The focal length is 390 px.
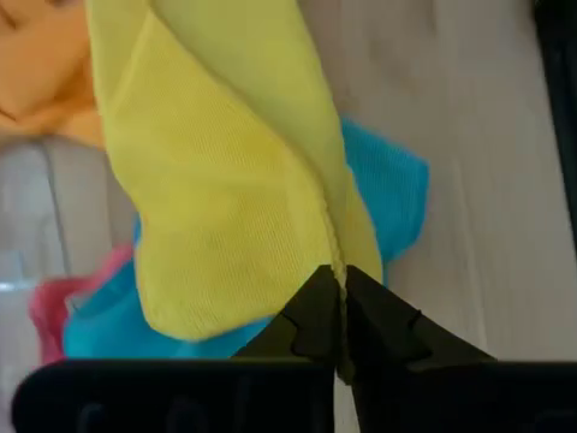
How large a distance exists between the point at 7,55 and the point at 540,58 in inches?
15.00

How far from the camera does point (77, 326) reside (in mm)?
265

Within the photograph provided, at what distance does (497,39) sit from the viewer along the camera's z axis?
0.254 m

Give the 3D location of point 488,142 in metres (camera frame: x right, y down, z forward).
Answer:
(0.133, -0.049, 0.253)

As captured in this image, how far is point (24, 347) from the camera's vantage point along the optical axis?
354 millimetres

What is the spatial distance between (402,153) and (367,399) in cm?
20.4

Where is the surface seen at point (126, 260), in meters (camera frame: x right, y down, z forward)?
(-0.122, 0.033, 0.298)

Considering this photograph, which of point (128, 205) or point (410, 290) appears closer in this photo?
point (410, 290)

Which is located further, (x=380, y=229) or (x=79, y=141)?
(x=79, y=141)

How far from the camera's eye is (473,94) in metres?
0.257

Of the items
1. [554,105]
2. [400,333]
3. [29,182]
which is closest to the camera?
[400,333]

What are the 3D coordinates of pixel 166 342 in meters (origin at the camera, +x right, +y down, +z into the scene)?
(-0.080, 0.082, 0.257)

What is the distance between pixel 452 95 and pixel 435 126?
0.078ft

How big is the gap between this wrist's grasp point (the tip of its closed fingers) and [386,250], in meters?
0.153

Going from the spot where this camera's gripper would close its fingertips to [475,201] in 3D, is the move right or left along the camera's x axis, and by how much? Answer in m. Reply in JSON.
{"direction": "right", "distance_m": 0.110}

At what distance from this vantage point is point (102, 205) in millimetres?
336

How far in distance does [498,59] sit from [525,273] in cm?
14.3

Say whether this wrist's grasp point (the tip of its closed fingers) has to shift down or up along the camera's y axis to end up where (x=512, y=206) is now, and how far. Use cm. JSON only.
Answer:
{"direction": "up", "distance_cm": 2.7}

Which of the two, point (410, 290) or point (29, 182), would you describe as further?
point (29, 182)

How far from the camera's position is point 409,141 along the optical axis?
0.268 metres

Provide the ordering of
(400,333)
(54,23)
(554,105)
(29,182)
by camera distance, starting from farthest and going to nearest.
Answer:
(29,182)
(54,23)
(554,105)
(400,333)

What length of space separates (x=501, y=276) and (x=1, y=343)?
42.4cm

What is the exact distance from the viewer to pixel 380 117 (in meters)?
0.274

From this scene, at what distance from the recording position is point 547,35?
239 millimetres

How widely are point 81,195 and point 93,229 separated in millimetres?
32

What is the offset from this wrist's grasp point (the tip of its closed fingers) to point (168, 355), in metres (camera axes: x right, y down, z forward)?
(-0.094, 0.071, 0.149)

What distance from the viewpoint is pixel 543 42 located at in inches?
9.58
